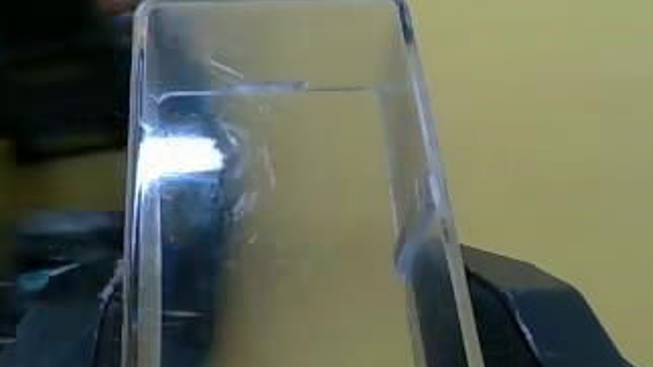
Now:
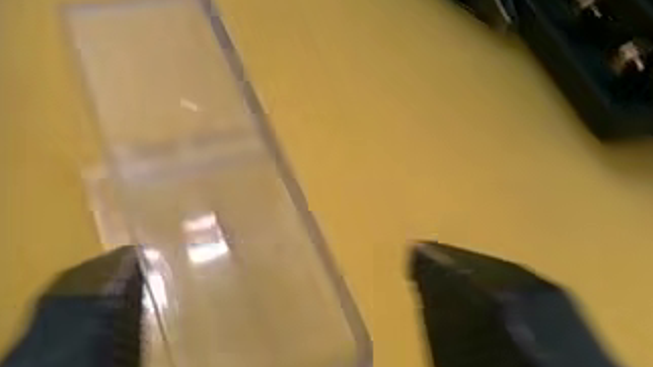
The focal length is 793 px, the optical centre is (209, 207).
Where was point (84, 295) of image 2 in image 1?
on the gripper
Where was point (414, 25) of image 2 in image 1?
out of view
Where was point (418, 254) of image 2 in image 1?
on the gripper
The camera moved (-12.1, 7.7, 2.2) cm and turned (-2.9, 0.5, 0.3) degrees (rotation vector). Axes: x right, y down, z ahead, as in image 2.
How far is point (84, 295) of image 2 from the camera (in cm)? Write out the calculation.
Same point in image 1: it moves with the camera, so can't triangulate
Depth by eye ~ 7.9 cm
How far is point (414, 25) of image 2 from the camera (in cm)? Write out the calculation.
Same point in image 1: out of view, so can't triangulate
Depth by eye ~ 17.0 cm
